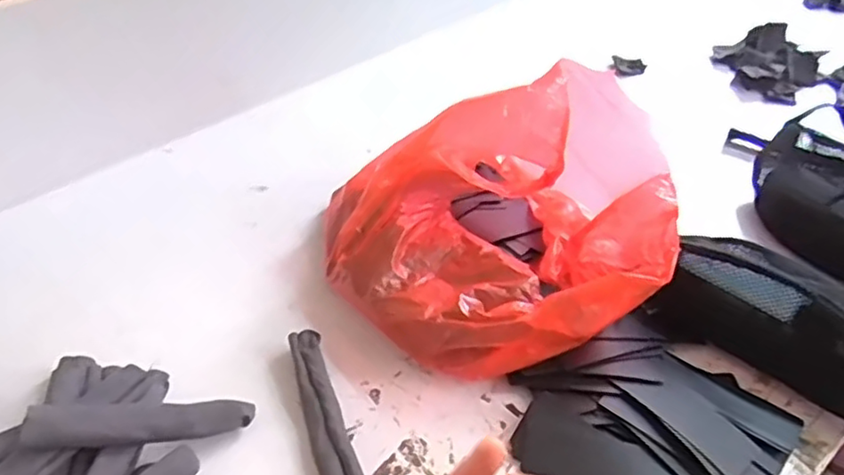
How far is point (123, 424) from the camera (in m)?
0.55
